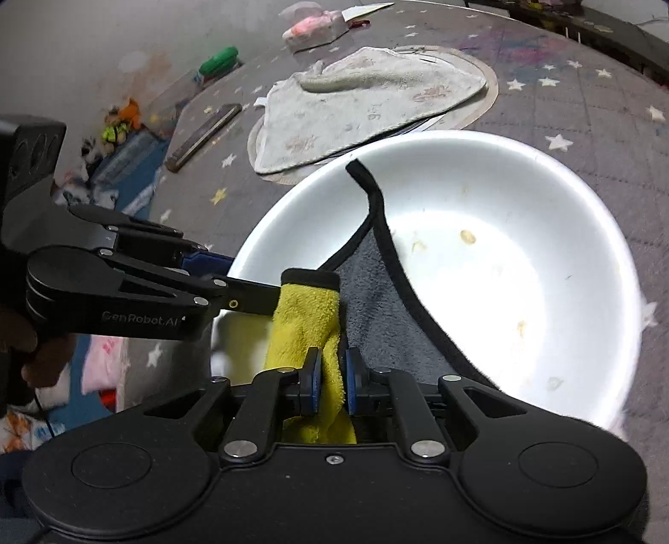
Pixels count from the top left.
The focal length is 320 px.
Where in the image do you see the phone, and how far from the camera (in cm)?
(205, 137), 47.3 cm
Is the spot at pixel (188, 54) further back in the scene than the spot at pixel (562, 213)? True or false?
true
